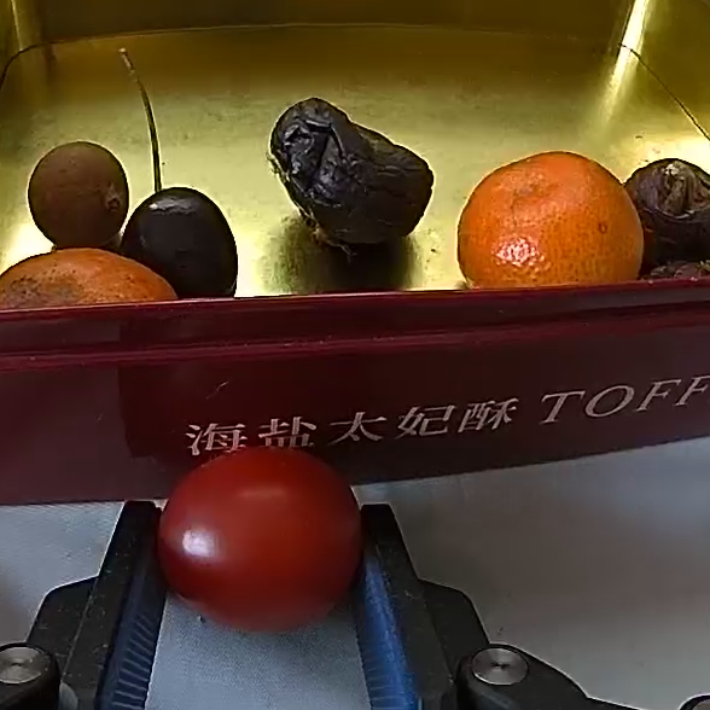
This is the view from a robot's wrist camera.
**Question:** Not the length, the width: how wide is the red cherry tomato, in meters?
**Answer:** 0.030 m

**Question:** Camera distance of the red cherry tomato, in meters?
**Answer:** 0.102 m

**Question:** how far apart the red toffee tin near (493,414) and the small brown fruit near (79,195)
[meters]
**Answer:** 0.099 m

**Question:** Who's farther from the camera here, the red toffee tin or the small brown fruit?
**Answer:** the small brown fruit

